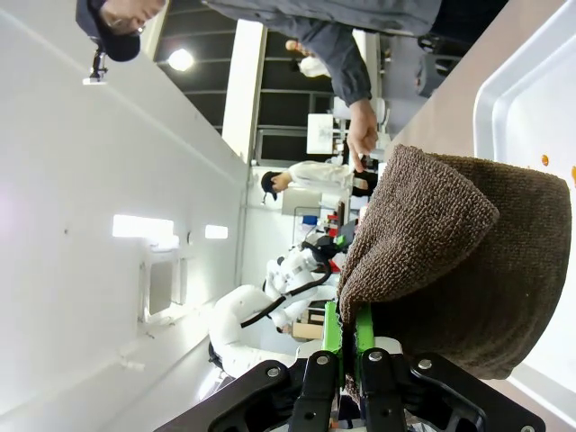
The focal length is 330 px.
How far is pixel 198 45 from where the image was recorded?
559.4 centimetres

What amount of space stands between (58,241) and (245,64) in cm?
513.1

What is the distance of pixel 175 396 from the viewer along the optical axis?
335.9cm

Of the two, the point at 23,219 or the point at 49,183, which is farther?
the point at 49,183

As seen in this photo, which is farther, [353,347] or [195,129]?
[195,129]

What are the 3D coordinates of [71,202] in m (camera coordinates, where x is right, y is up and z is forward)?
(-1.410, 0.153, 1.872)

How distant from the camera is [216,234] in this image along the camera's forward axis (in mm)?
4859

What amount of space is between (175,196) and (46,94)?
2.073 m

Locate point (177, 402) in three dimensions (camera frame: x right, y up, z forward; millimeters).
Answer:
(-1260, -2104, 3392)

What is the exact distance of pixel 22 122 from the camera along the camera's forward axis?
1356 millimetres

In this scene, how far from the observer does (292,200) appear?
585.1 cm

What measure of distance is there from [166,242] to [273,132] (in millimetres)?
3550

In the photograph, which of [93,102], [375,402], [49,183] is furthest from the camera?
[93,102]

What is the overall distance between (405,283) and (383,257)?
0.040 ft

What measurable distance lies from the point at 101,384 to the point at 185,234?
208.5 centimetres

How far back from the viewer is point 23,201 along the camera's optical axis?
143.5 centimetres

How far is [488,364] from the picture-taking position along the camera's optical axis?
13.7 cm

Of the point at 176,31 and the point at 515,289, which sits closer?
the point at 515,289

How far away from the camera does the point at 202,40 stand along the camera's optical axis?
5583 mm

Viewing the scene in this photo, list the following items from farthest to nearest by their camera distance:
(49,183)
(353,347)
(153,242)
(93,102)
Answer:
(153,242)
(93,102)
(49,183)
(353,347)

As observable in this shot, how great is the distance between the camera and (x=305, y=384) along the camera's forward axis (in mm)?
89

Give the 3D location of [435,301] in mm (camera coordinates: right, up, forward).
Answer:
(67, -33, 133)

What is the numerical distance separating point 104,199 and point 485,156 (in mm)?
2478
